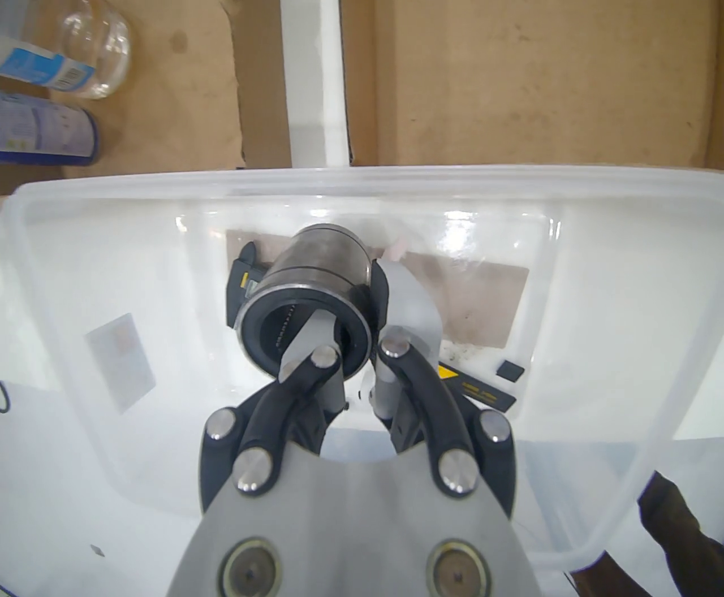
From the viewpoint of this shot, is point (429, 380) under 10cm away? True or false?
True

Tell me: point (601, 207) or point (197, 364), which is nearer the camera?
Point (601, 207)

Where along the depth axis is point (104, 17), counting from the camera?
Around 13.8cm

Is it point (294, 275) or point (646, 286) that's farther from the camera?
Point (646, 286)

Compute the depth of point (134, 353) in camera coordinates.
Around 17.4cm

How far do you reckon point (429, 380) is from point (601, 207)?
Around 17.2cm

